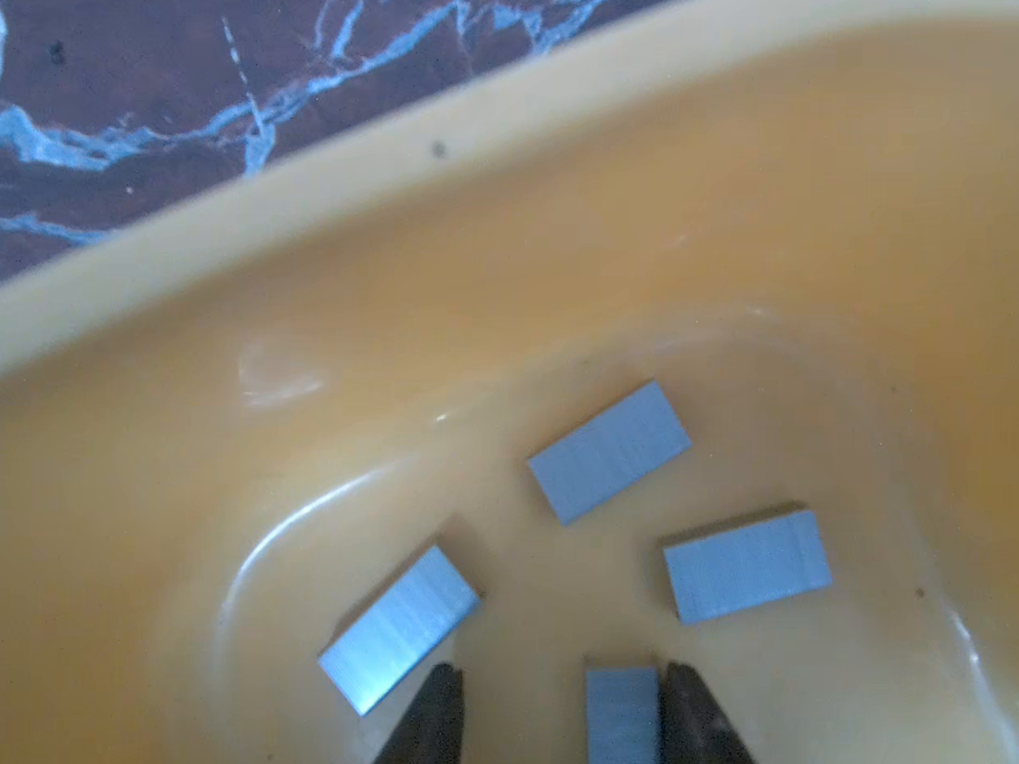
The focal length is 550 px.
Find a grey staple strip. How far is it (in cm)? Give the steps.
Position in the image: (622, 446)
Opposite edges: (544, 494), (673, 412)
Size in pixels = √((673 - 544)² + (494 - 412)²) = 153 px
Physical size ≈ 2.6 cm
Distance = focal length · physical size / size in pixels = 550 · 2.6 / 153 = 9.3 cm
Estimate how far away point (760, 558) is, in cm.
9.3
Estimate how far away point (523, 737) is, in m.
0.10
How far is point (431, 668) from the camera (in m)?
0.10
